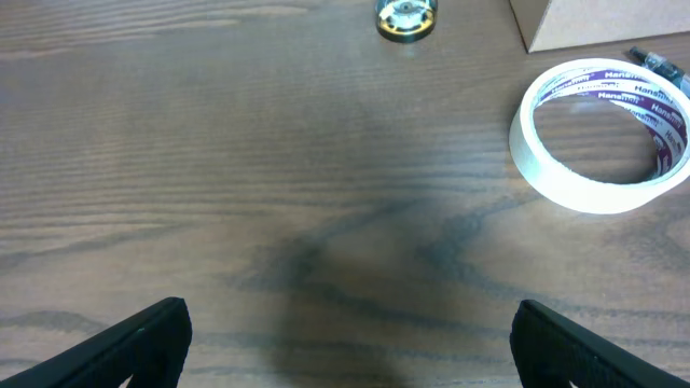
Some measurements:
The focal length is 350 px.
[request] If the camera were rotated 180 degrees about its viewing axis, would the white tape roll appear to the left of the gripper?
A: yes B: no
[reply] A
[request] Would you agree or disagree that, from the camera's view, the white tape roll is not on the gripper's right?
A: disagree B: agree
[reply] A
